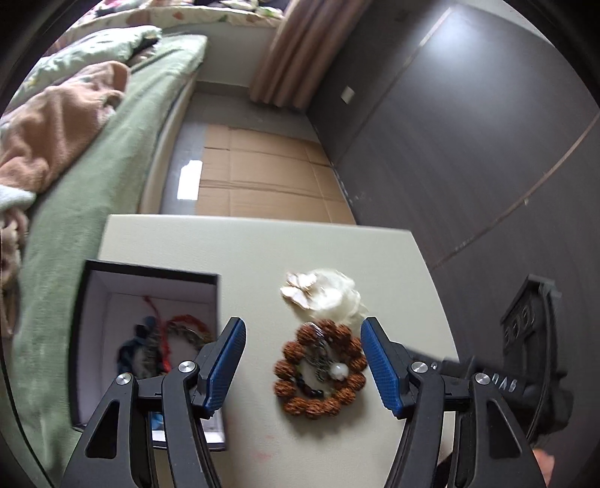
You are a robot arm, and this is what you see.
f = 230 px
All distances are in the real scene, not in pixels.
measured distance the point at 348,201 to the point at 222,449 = 1089 mm
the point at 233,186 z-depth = 854 mm
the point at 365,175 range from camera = 958 mm
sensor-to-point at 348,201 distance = 1071 mm
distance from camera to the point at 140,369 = 130 mm
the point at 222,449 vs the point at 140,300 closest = The point at 222,449
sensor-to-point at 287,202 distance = 920 mm
